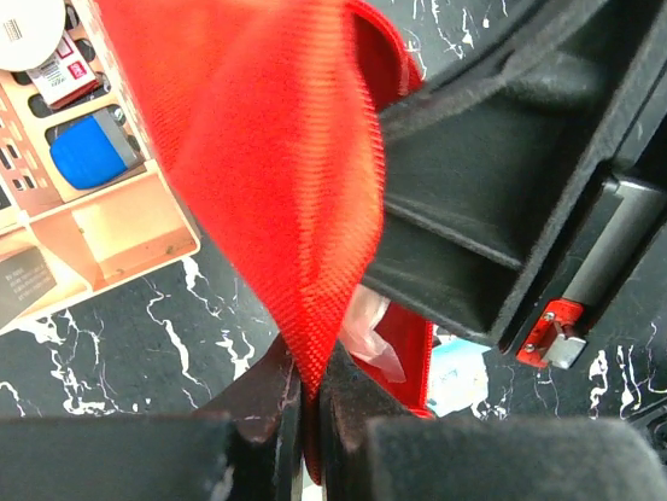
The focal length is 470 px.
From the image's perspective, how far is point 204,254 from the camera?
385mm

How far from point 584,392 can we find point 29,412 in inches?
21.19

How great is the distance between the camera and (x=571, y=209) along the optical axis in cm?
10.0

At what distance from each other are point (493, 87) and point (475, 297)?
5.3 cm

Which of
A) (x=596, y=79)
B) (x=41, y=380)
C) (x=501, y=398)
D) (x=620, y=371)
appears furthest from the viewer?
(x=620, y=371)

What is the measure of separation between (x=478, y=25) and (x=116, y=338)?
400mm

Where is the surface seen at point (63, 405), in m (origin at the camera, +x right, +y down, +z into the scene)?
(-0.224, 0.128, 0.377)

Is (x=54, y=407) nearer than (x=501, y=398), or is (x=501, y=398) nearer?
(x=54, y=407)

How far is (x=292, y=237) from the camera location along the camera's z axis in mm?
101

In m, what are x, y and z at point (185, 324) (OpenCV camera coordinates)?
(-0.124, 0.062, 0.391)

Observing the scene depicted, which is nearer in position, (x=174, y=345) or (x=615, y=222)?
(x=615, y=222)

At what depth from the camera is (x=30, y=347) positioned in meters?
0.363

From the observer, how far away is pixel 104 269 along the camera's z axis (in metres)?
0.364

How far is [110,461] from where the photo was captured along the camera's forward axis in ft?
0.099

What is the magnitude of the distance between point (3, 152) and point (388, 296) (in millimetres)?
280

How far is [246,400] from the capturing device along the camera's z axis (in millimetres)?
80

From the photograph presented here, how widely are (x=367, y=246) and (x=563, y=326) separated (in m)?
0.051

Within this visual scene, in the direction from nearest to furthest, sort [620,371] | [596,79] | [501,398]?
[596,79] < [501,398] < [620,371]

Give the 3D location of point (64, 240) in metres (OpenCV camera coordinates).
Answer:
(-0.182, -0.007, 0.313)

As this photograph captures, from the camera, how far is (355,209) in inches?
3.93

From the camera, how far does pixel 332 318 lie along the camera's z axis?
0.338 ft

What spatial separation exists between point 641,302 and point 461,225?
1.63 inches

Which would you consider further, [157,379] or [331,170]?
[157,379]
